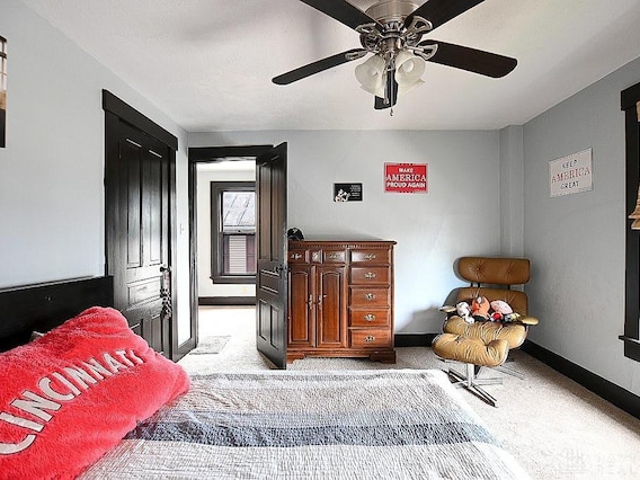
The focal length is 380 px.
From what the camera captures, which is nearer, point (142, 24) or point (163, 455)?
point (163, 455)

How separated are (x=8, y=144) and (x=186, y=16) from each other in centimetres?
106

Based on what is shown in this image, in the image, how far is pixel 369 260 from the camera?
376cm

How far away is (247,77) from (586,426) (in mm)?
3283

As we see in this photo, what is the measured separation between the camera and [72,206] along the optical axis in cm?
228

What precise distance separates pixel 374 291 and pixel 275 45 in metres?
2.34

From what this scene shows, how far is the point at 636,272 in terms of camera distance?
2577mm

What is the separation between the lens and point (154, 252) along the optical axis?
3.33 meters

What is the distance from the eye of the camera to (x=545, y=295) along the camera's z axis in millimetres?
3682

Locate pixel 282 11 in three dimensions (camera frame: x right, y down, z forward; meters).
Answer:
(-0.19, -1.17, 1.97)

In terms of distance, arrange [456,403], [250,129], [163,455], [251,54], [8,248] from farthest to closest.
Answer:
[250,129] → [251,54] → [8,248] → [456,403] → [163,455]

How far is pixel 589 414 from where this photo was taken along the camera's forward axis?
2.58m

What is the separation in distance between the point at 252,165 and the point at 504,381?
4826 mm

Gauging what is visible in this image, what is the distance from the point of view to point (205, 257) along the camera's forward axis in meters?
6.94

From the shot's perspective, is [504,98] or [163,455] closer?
[163,455]

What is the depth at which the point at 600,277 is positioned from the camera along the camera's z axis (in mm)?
2938

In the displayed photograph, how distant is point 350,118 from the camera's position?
3.84 m

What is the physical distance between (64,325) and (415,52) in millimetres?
1860

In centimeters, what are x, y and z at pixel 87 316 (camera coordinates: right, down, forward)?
(-86, 28, 144)

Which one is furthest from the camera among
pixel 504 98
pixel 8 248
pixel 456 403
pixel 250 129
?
pixel 250 129

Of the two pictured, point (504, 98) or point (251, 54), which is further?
point (504, 98)

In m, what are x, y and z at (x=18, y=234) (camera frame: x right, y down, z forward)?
(-1.44, -0.02, 1.86)

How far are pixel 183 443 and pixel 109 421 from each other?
205 mm
